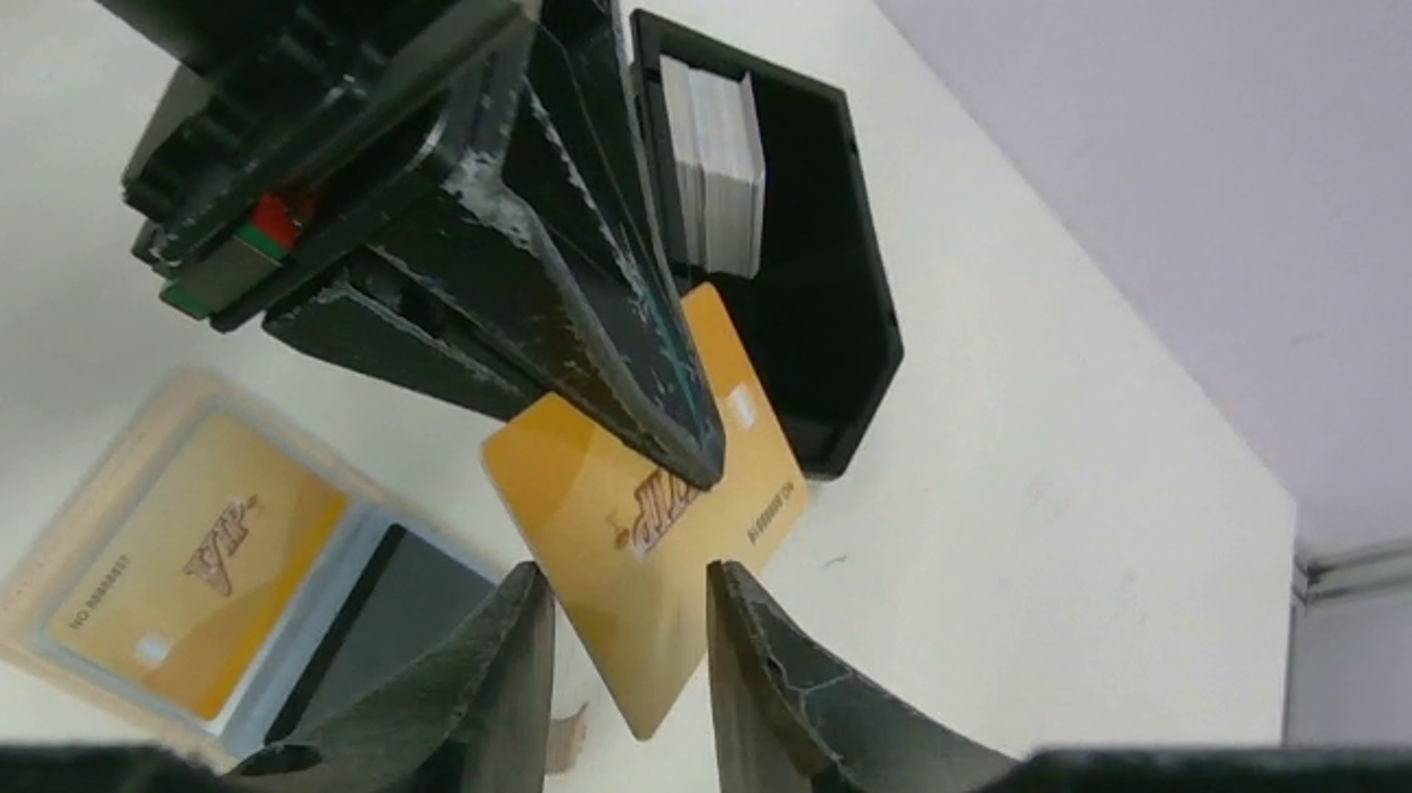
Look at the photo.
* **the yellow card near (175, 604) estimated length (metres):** 0.085
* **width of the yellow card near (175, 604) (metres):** 0.055
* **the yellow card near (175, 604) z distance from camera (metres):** 0.286
